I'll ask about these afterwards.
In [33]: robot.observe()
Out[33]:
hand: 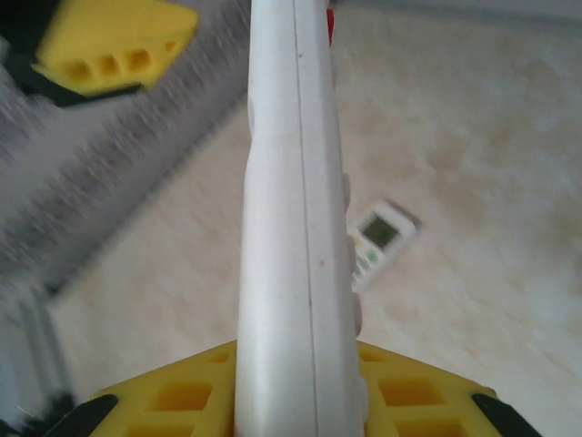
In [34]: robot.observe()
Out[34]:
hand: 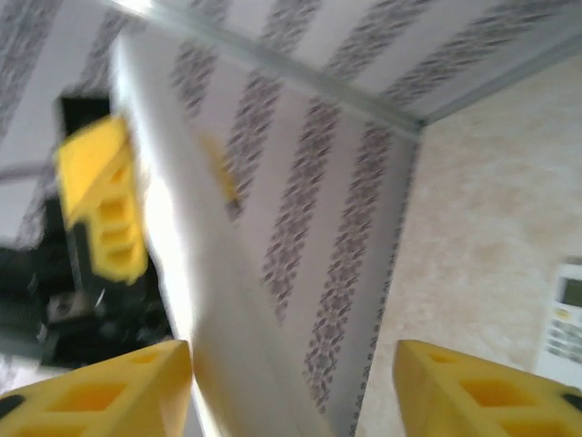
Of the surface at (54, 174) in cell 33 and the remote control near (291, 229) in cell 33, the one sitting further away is the surface at (54, 174) in cell 33.
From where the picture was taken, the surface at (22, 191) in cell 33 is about fifty-two centimetres away.
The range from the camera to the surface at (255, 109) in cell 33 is eight centimetres.
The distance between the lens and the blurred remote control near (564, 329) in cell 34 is thirty-six centimetres.
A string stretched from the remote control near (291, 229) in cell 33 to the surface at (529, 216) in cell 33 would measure thirty-four centimetres.
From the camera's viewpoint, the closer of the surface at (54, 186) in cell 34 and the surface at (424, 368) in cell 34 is the surface at (424, 368) in cell 34.
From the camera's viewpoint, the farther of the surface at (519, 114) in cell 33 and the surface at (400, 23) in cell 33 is the surface at (400, 23) in cell 33.
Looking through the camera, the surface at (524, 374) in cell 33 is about twenty-seven centimetres away.
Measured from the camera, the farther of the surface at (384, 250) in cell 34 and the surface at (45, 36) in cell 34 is the surface at (384, 250) in cell 34.
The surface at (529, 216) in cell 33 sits thirty-three centimetres from the camera.
